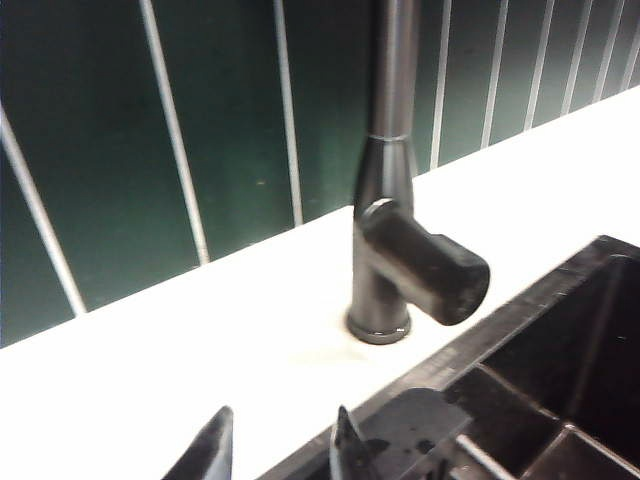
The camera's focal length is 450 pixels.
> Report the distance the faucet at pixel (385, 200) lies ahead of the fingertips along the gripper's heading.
about 17.4 cm
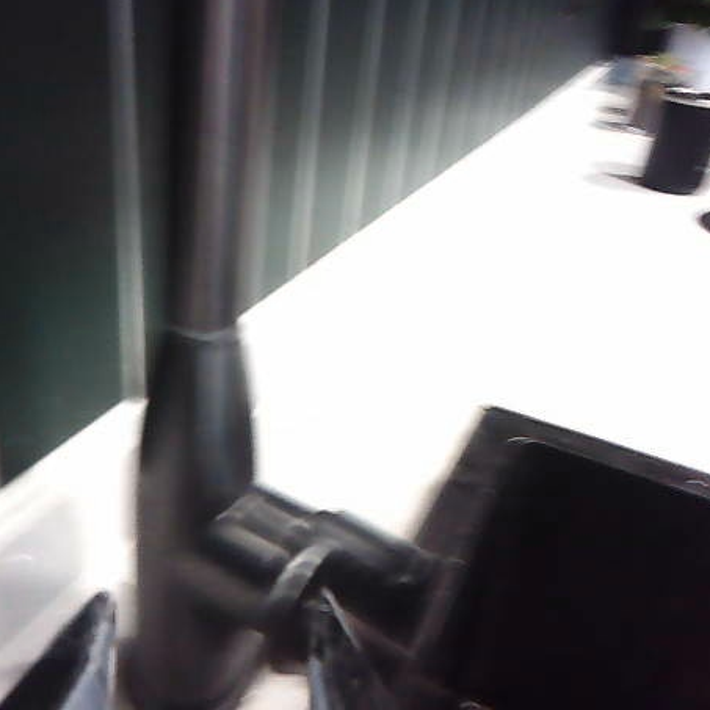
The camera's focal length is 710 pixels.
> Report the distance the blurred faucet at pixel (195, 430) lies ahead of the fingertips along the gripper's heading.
about 8.7 cm
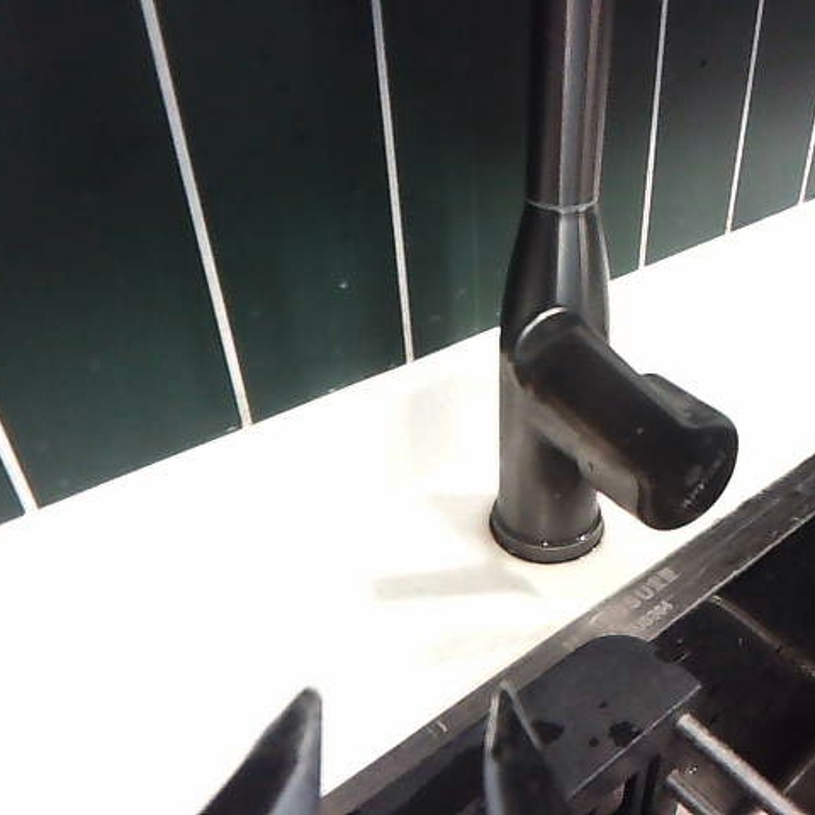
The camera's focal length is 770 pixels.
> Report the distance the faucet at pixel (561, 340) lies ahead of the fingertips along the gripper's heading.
about 17.1 cm
